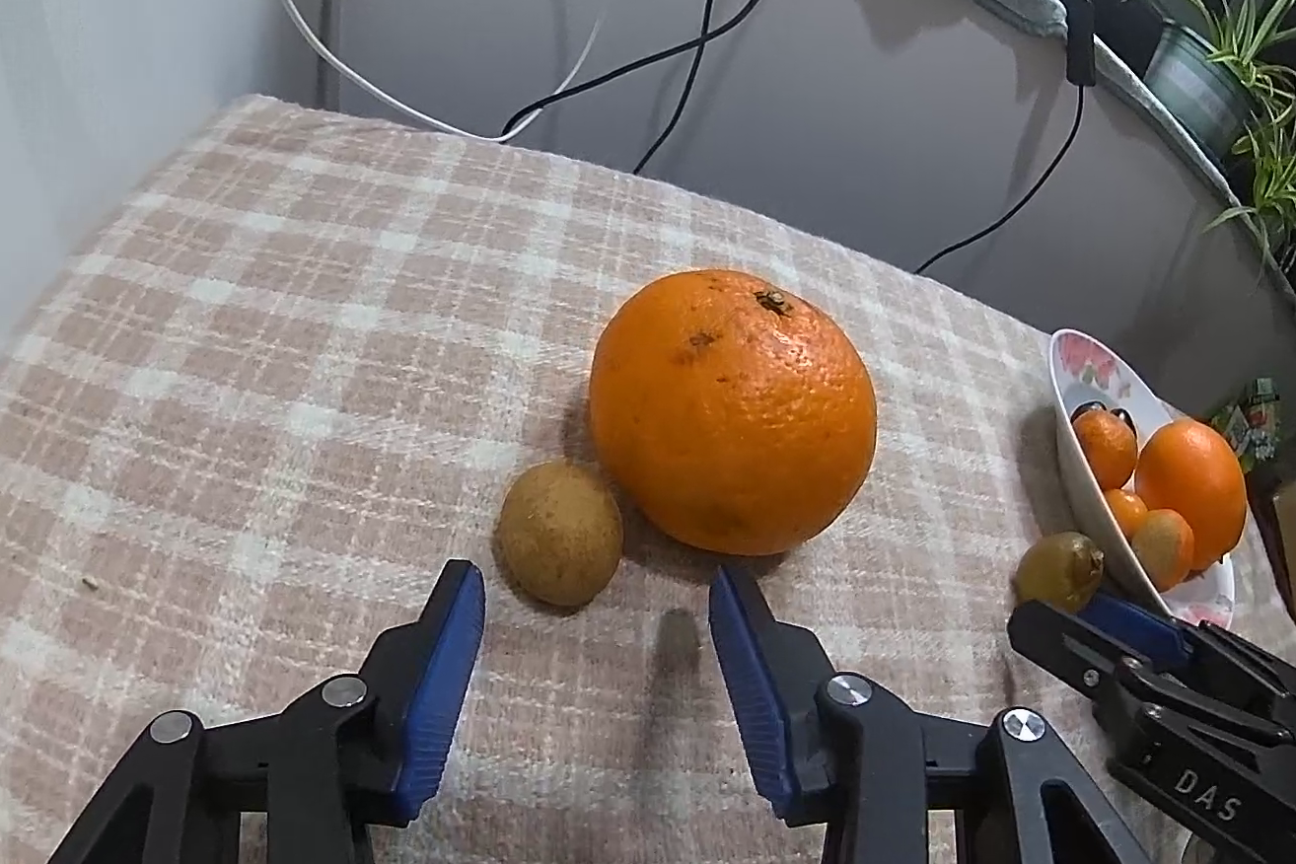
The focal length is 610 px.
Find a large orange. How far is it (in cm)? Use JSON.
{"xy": [731, 409], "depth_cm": 11.8}
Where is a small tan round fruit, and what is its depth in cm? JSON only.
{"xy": [559, 534], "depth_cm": 11.9}
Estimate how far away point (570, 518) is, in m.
0.120
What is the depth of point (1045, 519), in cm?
20.2
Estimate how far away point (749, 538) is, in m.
0.129
